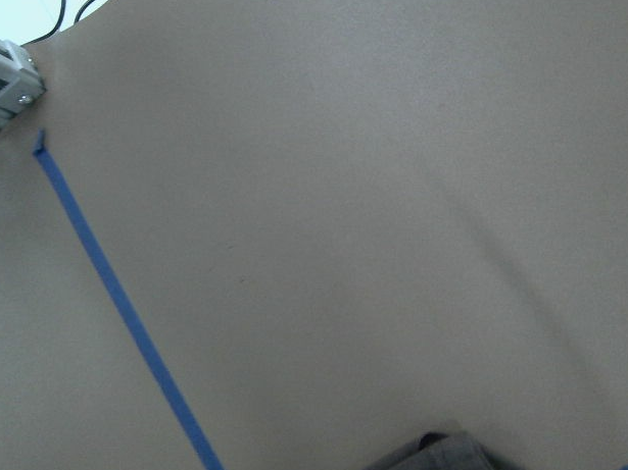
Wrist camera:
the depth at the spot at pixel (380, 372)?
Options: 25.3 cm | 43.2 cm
25.3 cm
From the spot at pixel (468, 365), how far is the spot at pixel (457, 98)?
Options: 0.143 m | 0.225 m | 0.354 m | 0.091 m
0.143 m
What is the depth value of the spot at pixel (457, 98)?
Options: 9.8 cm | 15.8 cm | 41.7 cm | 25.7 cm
25.7 cm
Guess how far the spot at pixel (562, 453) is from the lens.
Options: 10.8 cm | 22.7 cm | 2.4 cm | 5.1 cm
22.7 cm
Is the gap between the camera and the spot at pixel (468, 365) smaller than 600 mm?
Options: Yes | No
Yes
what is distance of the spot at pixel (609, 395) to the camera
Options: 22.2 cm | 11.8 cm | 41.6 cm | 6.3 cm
22.2 cm
